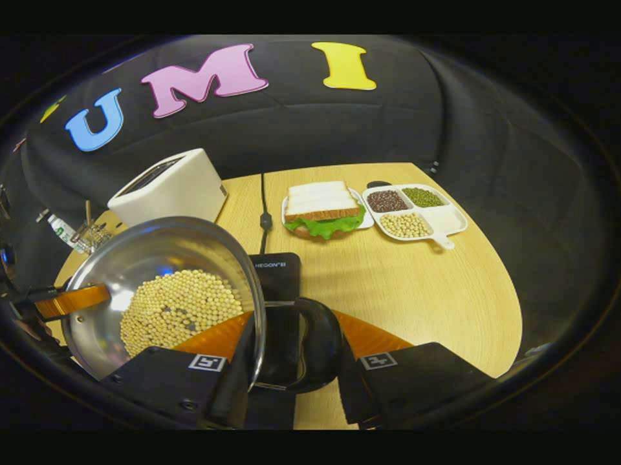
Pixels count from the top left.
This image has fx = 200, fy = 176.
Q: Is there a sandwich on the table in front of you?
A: Yes, there is a sandwich on the table.
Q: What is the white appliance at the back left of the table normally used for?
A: It looks like a toaster, which is normally used for toasting slices of bread.
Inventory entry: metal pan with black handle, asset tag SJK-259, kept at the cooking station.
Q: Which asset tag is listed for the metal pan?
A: The metal pan's asset tag is SJK-259.
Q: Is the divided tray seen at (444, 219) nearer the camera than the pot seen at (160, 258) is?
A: no
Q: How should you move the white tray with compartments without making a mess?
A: Grip it firmly and keep it level so that the contents don't spill or mix.
